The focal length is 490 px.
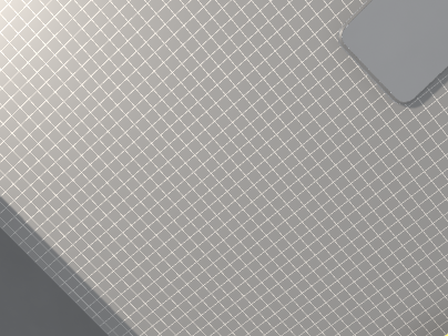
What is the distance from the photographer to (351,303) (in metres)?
0.40

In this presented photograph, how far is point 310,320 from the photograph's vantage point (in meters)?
0.40

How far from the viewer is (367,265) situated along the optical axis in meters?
0.39

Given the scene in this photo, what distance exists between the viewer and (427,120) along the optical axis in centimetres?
37.0

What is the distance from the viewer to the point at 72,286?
0.40 m

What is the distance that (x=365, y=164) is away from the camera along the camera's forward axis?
377 millimetres

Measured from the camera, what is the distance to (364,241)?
39.0cm

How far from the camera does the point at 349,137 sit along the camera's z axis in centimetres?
37.3

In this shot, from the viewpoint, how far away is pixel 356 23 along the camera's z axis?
348 millimetres
